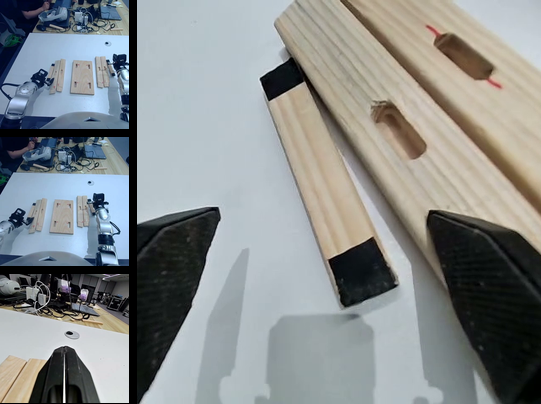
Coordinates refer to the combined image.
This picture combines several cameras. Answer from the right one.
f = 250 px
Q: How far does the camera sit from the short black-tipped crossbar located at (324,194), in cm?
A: 12.3 cm
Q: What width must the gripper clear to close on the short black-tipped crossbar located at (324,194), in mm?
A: 26 mm
